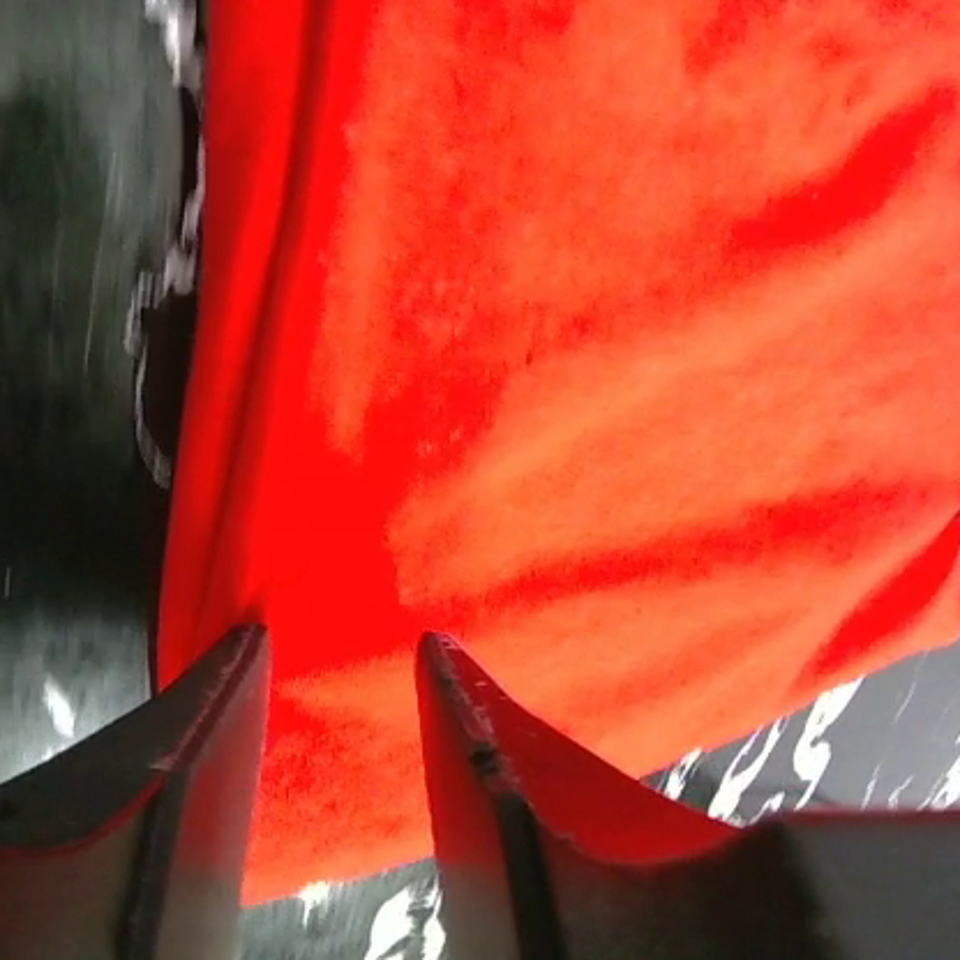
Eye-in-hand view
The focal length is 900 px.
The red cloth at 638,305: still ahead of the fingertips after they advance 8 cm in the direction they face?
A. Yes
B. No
B.
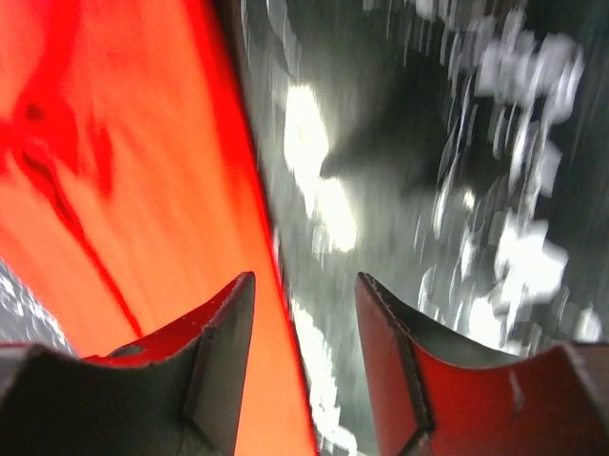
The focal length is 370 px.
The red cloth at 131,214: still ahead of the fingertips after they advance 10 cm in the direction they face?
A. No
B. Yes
A.
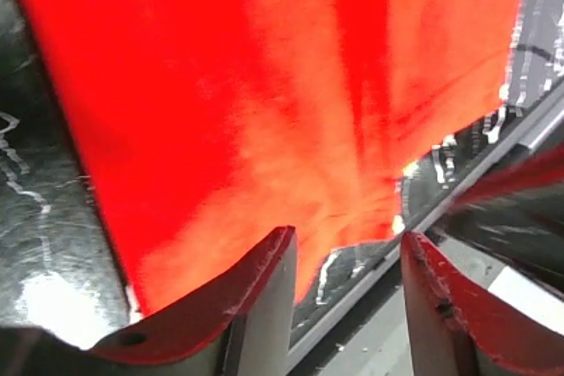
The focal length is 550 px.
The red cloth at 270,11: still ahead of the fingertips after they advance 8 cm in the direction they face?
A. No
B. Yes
A.
